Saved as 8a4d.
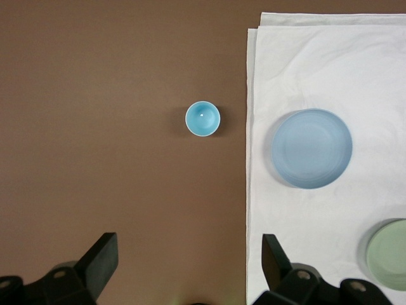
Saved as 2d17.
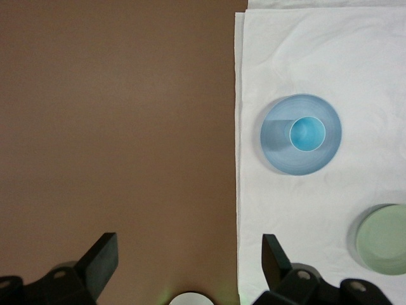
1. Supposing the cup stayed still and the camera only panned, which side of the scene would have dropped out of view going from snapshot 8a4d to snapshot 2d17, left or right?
right
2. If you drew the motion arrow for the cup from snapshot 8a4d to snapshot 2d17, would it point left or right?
right
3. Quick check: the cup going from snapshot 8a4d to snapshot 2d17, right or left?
right
